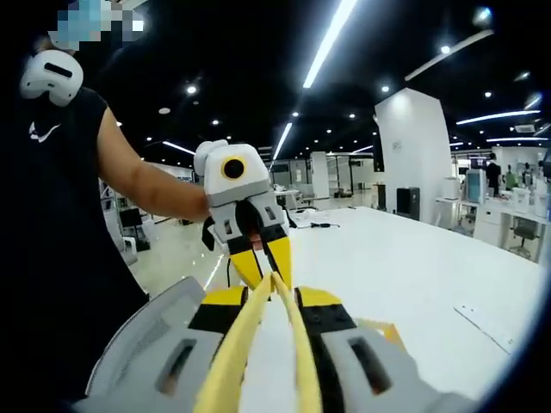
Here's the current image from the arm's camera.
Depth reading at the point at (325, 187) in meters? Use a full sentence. The distance between the camera and the point at (325, 187) comes out to 5.67 m.
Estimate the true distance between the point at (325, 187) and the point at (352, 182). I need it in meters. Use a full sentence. Between the point at (325, 187) and the point at (352, 182), the distance is 0.96 m.
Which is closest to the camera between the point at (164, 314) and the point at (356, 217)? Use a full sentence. Comparing the point at (164, 314) and the point at (356, 217), the smaller distance from the camera belongs to the point at (164, 314).
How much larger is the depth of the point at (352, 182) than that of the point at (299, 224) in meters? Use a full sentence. Subtracting the depth of the point at (299, 224) from that of the point at (352, 182) gives 4.19 m.
